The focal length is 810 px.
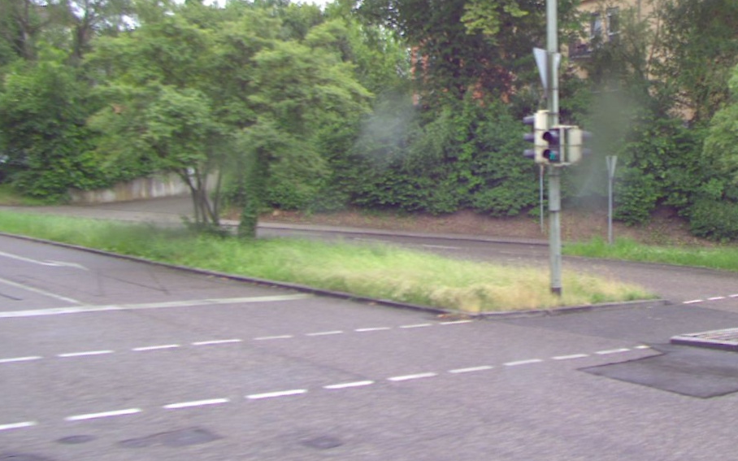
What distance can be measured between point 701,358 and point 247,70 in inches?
589

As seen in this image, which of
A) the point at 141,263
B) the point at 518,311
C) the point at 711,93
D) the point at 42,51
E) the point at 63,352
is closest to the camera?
the point at 63,352

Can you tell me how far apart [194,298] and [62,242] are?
33.7 ft

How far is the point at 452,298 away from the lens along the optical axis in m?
12.3

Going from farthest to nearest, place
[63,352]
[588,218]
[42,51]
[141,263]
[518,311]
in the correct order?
[42,51], [588,218], [141,263], [518,311], [63,352]

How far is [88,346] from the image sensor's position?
9001mm

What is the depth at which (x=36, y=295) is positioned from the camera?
13.2m

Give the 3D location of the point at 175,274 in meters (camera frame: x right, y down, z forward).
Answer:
(-3.79, 0.84, 16.52)

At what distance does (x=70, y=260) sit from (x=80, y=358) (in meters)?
11.1

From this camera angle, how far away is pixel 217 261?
1704 centimetres

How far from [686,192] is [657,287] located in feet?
51.7

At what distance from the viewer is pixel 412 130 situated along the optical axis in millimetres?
34513

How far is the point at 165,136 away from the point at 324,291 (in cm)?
685

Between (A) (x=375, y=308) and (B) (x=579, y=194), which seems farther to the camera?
(B) (x=579, y=194)

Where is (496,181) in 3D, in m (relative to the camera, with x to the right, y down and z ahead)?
(5.10, -1.86, 31.77)

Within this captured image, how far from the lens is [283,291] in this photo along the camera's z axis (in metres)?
14.3

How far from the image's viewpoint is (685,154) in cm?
3037

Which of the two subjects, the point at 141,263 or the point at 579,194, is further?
the point at 579,194

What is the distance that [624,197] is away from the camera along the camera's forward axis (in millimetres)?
29971

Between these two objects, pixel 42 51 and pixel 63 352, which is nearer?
pixel 63 352

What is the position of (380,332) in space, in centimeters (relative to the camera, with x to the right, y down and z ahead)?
(17, 121, 991)

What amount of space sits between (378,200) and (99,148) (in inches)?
517

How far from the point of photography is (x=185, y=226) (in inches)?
846
